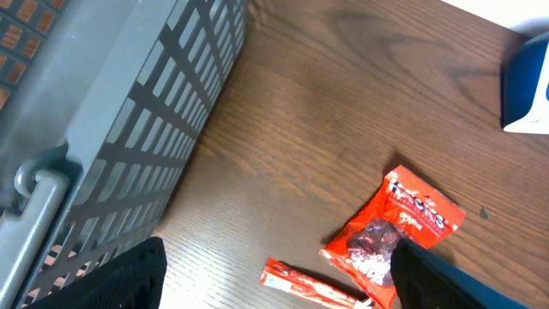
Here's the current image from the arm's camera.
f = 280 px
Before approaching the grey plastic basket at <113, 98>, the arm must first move 7 cm to the left and 4 cm up.
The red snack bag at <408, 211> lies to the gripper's right.
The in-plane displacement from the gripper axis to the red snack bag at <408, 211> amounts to 17 cm to the right and 14 cm down.
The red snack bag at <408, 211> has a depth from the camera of 35 cm.
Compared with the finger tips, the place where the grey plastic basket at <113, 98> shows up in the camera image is higher.
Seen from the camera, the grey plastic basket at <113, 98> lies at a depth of 12 cm.
